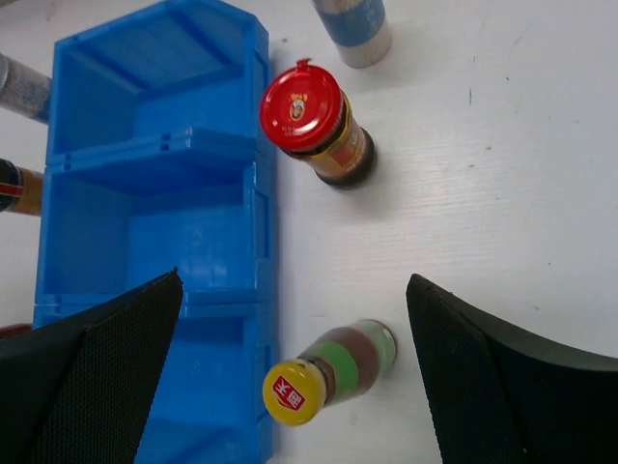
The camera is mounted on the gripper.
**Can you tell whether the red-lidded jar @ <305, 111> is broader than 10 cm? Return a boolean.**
false

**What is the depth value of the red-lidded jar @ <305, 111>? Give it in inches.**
10.9

